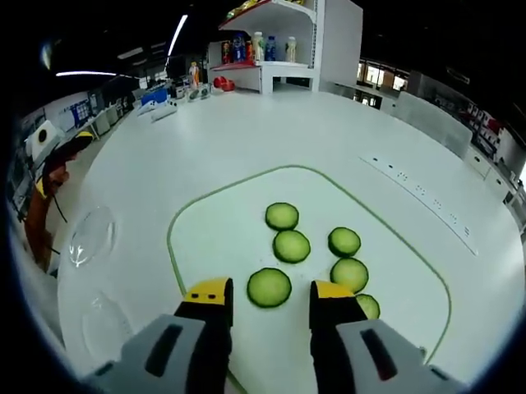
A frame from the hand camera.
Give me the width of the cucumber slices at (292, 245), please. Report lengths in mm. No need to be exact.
32 millimetres
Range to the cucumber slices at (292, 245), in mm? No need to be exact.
143 millimetres
